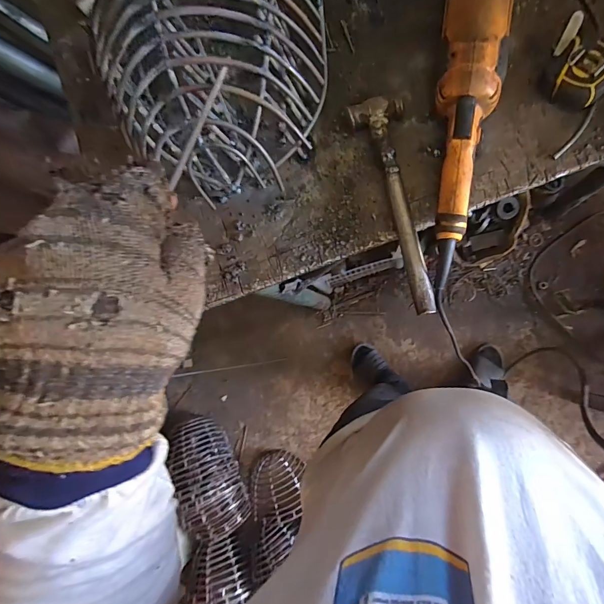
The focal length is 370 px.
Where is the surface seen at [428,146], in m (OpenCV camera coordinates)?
(0.142, -0.171, 0.402)

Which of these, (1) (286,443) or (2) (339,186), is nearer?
(2) (339,186)

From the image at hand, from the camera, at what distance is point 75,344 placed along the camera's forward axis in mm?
186

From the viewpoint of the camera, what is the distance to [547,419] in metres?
1.114

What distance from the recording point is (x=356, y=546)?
20.7 cm

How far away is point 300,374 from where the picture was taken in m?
1.382

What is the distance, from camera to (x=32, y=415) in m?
0.182

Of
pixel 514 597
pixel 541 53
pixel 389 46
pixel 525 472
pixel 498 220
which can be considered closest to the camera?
pixel 514 597

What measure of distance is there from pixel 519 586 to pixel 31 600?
0.254m

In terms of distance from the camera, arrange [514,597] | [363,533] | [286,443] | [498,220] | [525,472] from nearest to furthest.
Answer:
[514,597] < [363,533] < [525,472] < [498,220] < [286,443]

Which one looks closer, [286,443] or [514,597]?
[514,597]

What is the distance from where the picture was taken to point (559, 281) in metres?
1.114

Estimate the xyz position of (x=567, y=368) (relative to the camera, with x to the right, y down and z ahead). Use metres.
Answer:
(0.859, 0.214, 1.103)

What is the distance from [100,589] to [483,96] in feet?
1.556

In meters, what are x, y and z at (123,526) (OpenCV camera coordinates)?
(-0.098, 0.127, 0.223)

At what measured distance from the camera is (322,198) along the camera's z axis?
429mm

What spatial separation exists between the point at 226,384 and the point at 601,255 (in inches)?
53.11

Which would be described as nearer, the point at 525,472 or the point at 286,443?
the point at 525,472

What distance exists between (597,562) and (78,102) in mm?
688

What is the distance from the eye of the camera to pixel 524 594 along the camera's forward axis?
0.167 meters

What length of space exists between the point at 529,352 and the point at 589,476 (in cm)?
100.5

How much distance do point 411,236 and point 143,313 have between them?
277mm

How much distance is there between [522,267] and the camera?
114.6 cm
